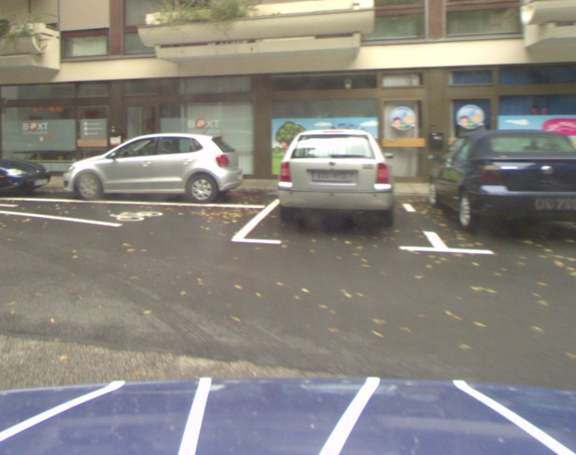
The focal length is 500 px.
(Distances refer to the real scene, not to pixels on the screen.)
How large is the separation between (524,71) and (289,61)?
17.4ft

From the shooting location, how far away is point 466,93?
1209 cm

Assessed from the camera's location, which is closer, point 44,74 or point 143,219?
point 143,219

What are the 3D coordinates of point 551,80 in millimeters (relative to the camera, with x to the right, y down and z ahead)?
(5870, -3380, 11958)

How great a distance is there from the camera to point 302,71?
12334 millimetres

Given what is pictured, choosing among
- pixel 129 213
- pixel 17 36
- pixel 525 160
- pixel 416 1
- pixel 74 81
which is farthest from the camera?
pixel 416 1

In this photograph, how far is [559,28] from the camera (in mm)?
10200

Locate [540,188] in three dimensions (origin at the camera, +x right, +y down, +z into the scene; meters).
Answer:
(3.02, -0.53, 6.69)

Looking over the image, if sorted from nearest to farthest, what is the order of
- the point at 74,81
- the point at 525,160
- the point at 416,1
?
the point at 525,160 → the point at 74,81 → the point at 416,1

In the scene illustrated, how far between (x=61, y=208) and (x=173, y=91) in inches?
339

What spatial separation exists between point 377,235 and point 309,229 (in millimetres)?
1006

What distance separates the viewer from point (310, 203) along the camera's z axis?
22.5ft

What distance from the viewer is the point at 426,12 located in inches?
464

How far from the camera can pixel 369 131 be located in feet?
41.2

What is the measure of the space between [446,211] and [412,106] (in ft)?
14.8

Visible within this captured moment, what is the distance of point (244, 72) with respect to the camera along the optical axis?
1247cm

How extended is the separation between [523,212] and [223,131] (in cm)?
821

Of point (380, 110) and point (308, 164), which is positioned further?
point (380, 110)

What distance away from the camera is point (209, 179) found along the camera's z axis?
9677 millimetres

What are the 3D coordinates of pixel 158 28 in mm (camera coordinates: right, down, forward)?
(-3095, -4726, 10969)

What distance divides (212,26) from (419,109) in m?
5.45

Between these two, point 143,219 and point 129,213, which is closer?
point 143,219

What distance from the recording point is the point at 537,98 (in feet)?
39.3
